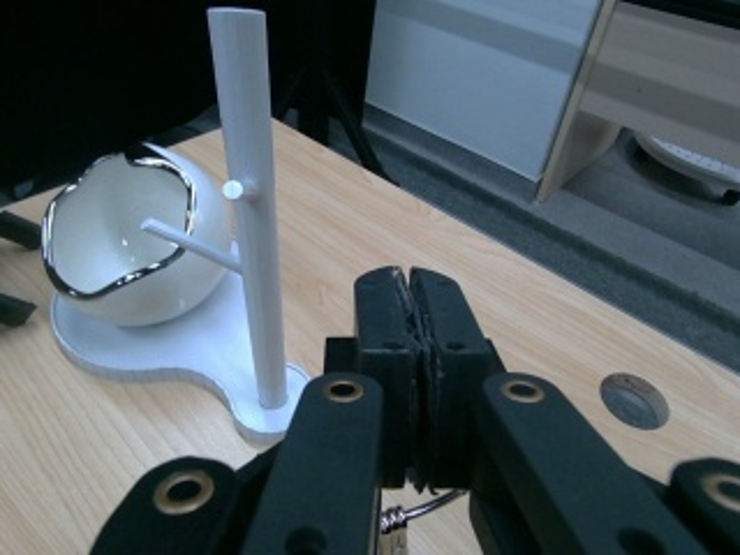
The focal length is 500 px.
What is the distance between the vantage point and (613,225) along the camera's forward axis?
1.580 m

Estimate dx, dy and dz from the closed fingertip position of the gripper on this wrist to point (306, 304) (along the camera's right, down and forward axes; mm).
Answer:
(-60, 16, 316)

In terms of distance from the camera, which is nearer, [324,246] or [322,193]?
[324,246]

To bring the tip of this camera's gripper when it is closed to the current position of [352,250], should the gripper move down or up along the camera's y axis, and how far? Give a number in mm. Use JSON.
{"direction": "up", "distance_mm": 32}

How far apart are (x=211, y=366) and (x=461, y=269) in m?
0.243

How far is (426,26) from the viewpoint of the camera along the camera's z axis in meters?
1.604

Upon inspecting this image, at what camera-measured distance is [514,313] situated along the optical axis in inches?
17.33

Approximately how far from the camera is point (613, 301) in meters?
1.346

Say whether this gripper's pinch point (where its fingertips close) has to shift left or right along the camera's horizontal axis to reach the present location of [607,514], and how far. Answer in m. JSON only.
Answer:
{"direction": "right", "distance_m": 0.017}

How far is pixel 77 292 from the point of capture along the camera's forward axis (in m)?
0.328

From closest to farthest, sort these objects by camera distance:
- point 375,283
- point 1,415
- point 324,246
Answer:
point 375,283 → point 1,415 → point 324,246

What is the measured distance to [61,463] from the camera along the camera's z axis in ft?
1.026

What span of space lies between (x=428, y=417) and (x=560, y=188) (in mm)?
1783

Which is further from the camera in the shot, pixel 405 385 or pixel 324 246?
pixel 324 246

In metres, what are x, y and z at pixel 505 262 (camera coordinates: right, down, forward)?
(0.130, -0.014, 0.490)

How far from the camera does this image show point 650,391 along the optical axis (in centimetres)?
39.6

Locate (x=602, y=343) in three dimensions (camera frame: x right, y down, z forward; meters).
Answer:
(0.193, 0.055, 0.422)

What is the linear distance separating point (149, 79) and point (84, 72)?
0.659 ft

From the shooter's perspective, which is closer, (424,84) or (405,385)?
(405,385)

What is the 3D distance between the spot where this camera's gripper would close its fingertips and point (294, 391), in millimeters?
254

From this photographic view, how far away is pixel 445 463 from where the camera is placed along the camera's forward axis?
80 mm

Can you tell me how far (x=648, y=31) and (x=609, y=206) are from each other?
0.569 metres

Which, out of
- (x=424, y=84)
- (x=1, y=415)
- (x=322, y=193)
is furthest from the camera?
(x=424, y=84)

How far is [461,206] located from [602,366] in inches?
49.86

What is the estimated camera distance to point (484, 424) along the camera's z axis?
0.228 ft

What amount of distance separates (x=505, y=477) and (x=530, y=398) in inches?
0.45

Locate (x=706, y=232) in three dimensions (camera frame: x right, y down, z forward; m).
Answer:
(1.051, -0.141, 1.587)
